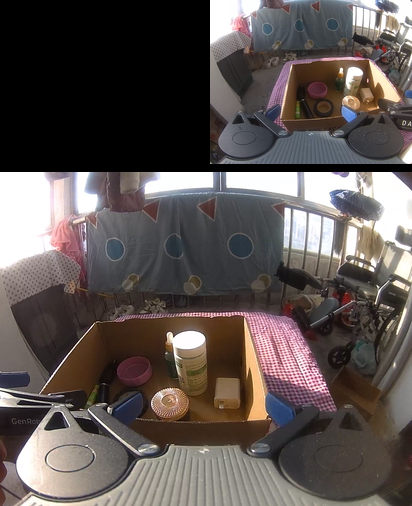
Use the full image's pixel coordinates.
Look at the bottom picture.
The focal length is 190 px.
**Let me know the depth of the open cardboard box at (254,362). Measure in cm. Roughly is fine.**
~24 cm

**Need the farther of the purple checked cloth at (283,346) and the white charger at (227,392) from the camera.**
the purple checked cloth

**Between the small cardboard box at (355,390) and the white bottle at (192,362), which is at greater depth?**
the small cardboard box

**Do you know how wide the white charger at (227,392) is? Measure in cm. Roughly is fine.**
~4 cm

